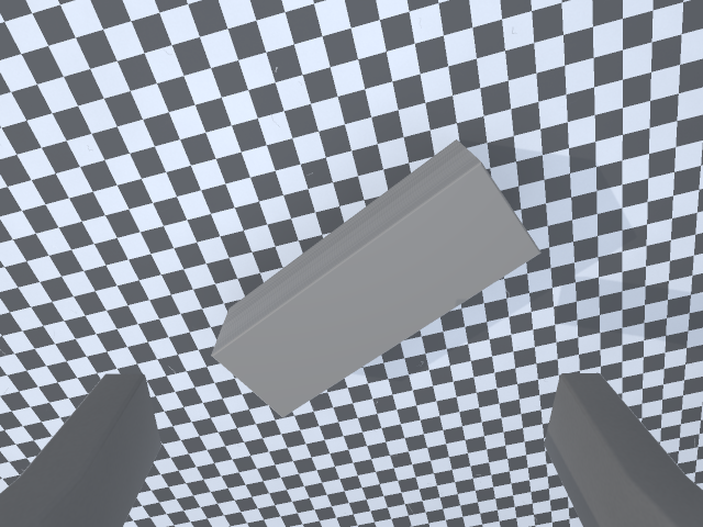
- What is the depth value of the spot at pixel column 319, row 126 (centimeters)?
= 18.7
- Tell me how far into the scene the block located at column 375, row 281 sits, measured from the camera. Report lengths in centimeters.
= 17.6
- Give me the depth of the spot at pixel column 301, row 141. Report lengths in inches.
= 7.5
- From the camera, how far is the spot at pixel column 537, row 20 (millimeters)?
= 173
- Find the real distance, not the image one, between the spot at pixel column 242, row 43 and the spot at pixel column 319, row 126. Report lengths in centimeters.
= 4.1
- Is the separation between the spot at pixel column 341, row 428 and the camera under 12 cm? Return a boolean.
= False
